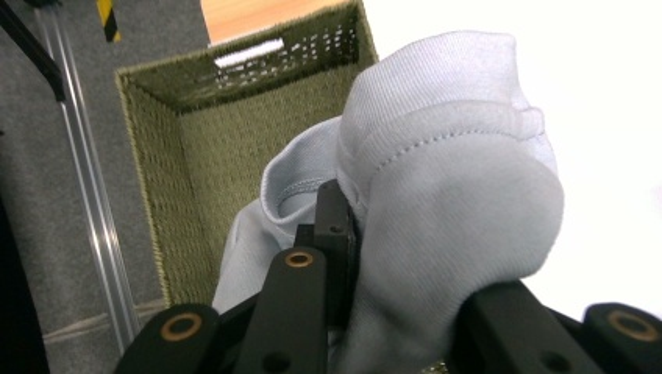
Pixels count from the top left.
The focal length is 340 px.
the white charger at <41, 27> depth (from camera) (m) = White charger not found
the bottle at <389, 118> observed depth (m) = Not in this picture
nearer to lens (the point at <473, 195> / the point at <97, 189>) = point at <473, 195>
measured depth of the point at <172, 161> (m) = 0.397
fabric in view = YES
